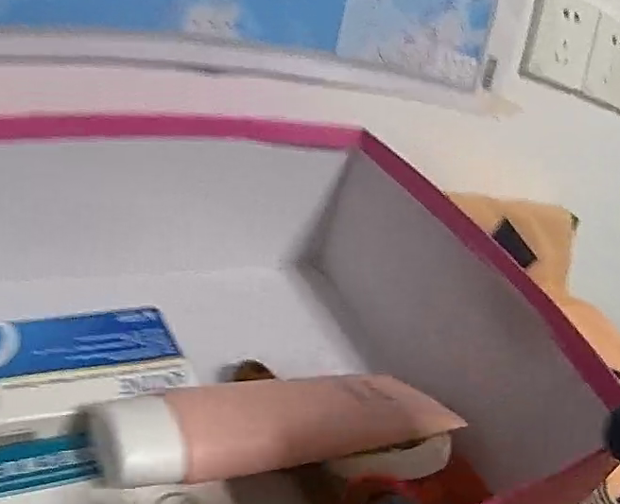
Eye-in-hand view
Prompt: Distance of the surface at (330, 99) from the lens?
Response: 38.7 cm

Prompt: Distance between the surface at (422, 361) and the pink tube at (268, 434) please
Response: 13.1 cm

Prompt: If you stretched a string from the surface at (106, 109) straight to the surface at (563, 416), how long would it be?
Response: 28.8 cm

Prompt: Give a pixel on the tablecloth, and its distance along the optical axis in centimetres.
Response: I can't see the tablecloth here.

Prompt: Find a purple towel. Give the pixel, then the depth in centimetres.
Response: I don't see the purple towel anywhere in the frame.

